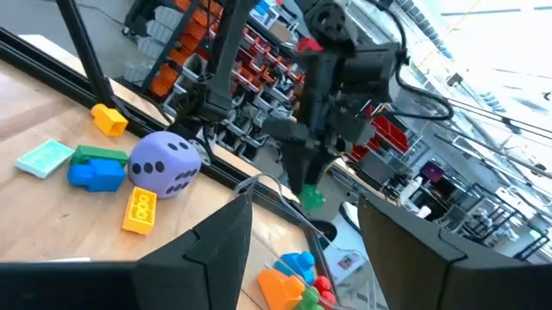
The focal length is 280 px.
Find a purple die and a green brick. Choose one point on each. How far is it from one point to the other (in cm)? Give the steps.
Purple die: pixel (164, 160), depth ≈ 40.4 cm
Green brick: pixel (87, 151), depth ≈ 36.7 cm
Offset across the image ≈ 9.0 cm
Depth offset = 40.4 − 36.7 = 3.7 cm
Distance = √(offset across the image² + depth offset²) = √(9.0² + 3.7²) = 9.7 cm
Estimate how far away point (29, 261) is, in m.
0.254
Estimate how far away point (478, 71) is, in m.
4.419
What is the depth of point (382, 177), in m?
2.688
